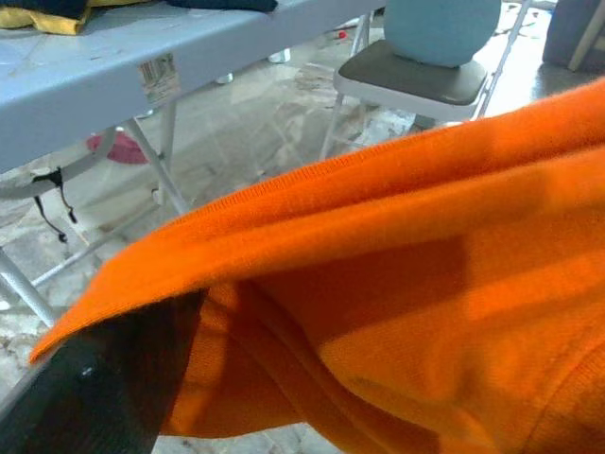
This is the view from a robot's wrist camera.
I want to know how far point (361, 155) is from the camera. 6.4 cm
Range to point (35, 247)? 107.7 cm
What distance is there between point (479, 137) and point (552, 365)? 4.9 cm
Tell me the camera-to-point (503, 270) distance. 7.6 cm
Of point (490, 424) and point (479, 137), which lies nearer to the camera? Point (479, 137)
